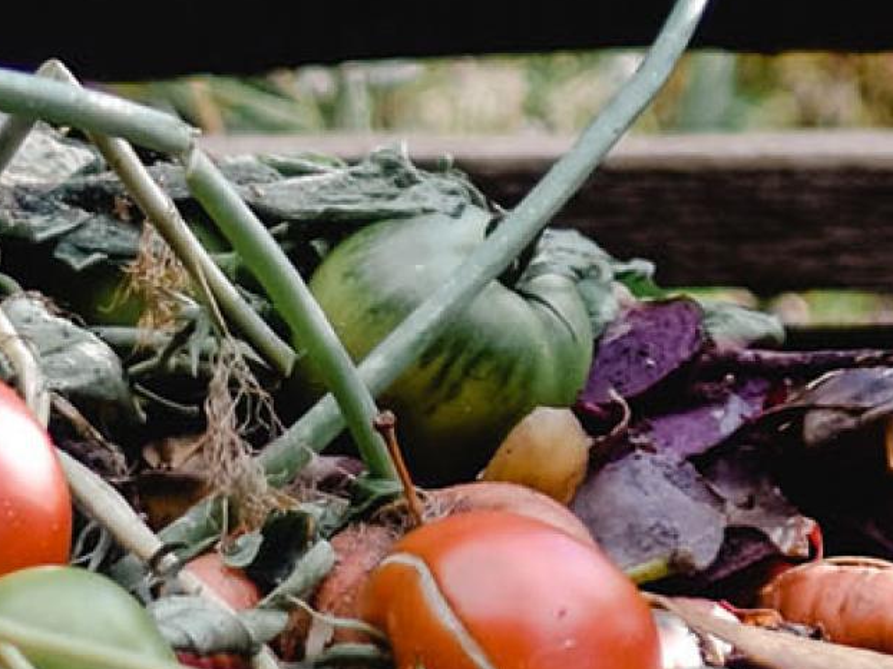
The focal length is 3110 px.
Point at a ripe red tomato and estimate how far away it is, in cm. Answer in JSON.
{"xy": [523, 638], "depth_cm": 70.9}
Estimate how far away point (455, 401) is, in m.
0.880
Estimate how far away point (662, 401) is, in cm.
97.7
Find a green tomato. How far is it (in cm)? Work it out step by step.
Location: (469, 347)
Opposite edges: (344, 241), (532, 407)
Size in the image = √((532 − 344)² + (407 − 241)²) = 251 px
Actual size ≈ 7.1 cm
Distance = focal length × actual size ÷ size in the image = 3110 × 7.1 ÷ 251 = 88.0 cm
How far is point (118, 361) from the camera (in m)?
0.849
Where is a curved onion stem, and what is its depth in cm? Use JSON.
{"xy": [521, 214], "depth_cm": 83.7}
